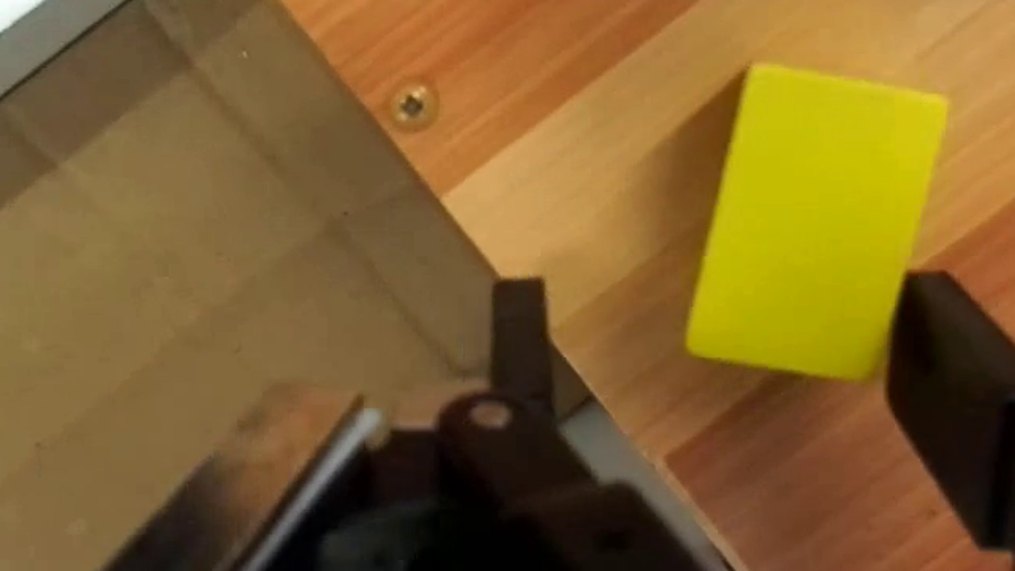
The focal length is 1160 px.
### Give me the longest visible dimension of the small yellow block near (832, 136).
About 0.043 meters.

